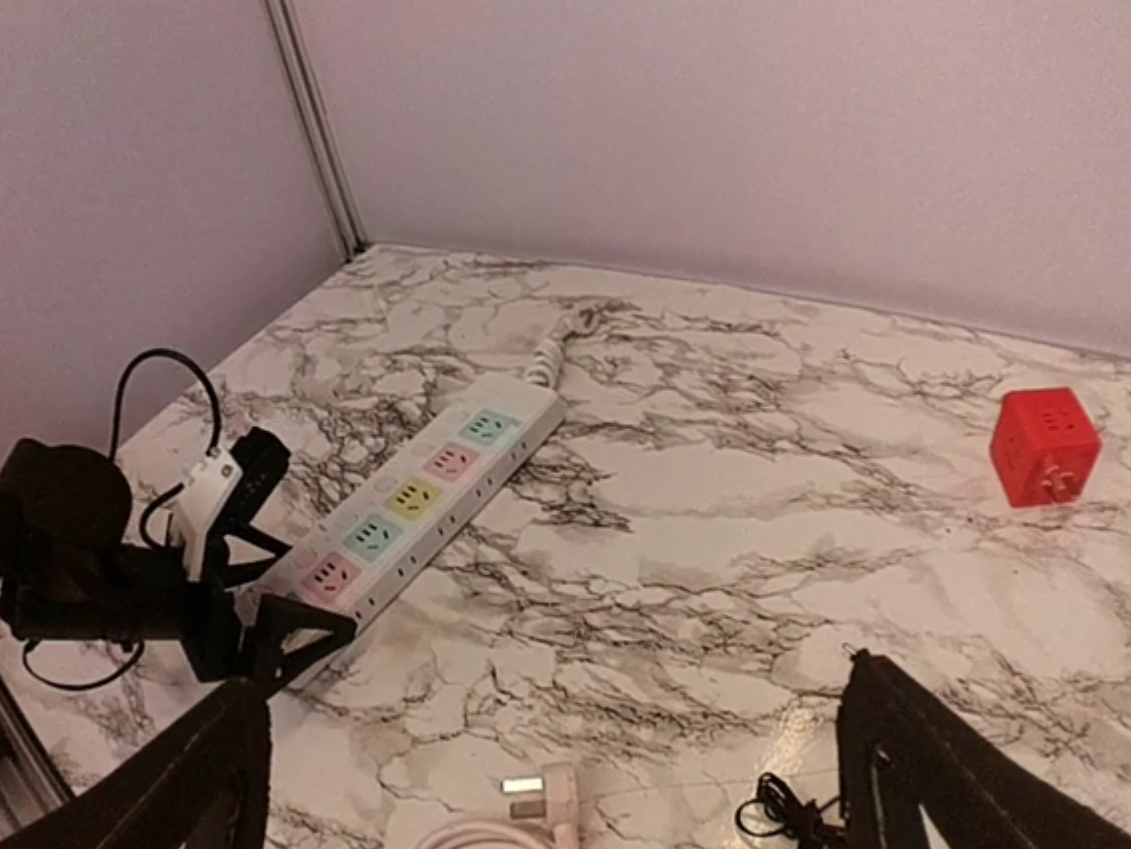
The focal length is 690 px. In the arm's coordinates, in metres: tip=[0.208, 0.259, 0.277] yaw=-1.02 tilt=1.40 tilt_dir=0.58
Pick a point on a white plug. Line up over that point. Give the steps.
White plug: pixel (551, 795)
Going straight down, the gripper lands: below the image
Error right in the image: about -0.040 m
Error up in the image: about 0.071 m
Image right, in the arm's axes = (cos(yaw), sin(yaw)) = (cos(-1.02), sin(-1.02)) = (0.523, -0.852)
Image up, in the arm's axes = (-sin(yaw), cos(yaw)) = (0.852, 0.523)
Move = error right * image right + error up * image up = -0.040 * (0.523, -0.852) + 0.071 * (0.852, 0.523) = (0.040, 0.071) m
Target = tip + move = (0.208, 0.259) + (0.040, 0.071) = (0.248, 0.330) m
Length of the move = sqrt(0.040^2 + 0.071^2) = 0.081 m
Lined up before the move (within 0.02 m)? 0.081 >= 0.02, so no
